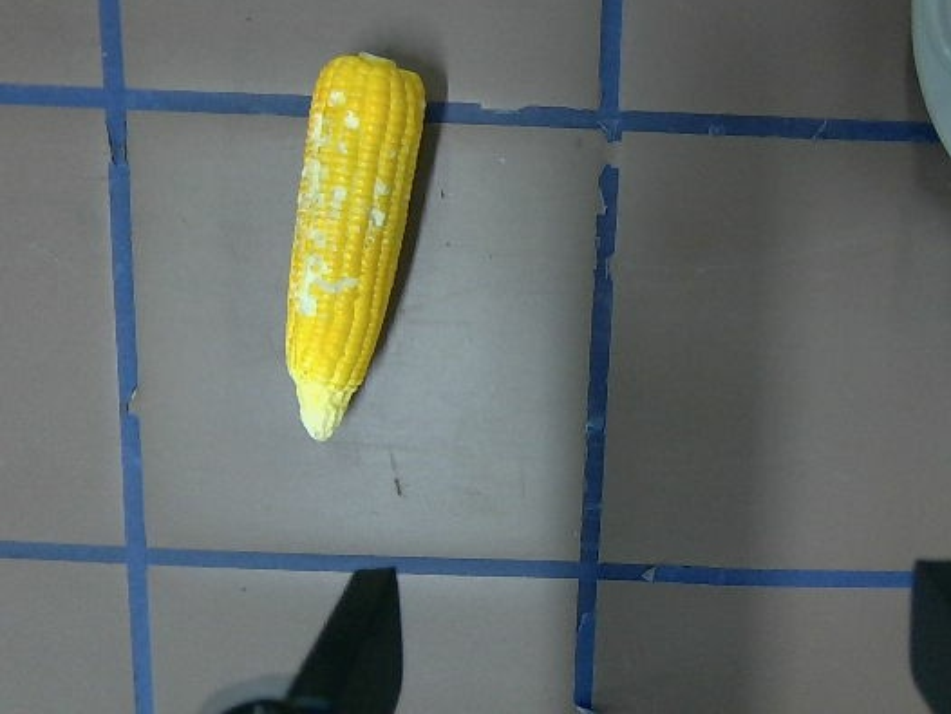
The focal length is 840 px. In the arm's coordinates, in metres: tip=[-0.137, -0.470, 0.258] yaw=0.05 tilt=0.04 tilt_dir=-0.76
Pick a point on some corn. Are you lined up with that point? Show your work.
Corn: at (367, 107)
Going straight down, the gripper lands at: (599, 324)
Offset right in the image ≈ -0.098 m
Offset up in the image ≈ 0.107 m
Image right, in the arm's axes = (cos(yaw), sin(yaw)) = (cos(0.05), sin(0.05)) = (0.999, 0.050)
Image up, in the arm's axes = (-sin(yaw), cos(yaw)) = (-0.050, 0.999)
Move = offset right · image right + offset up · image up = -0.098 · (0.999, 0.050) + 0.107 · (-0.050, 0.999) = (-0.103, 0.102) m
Goal = tip + move = (-0.137, -0.470) + (-0.103, 0.102) = (-0.240, -0.368) m
Distance to move = √((-0.103)² + 0.102²) = 0.145 m
Lined up (within 0.02 m)? 0.145 ≥ 0.02, so no
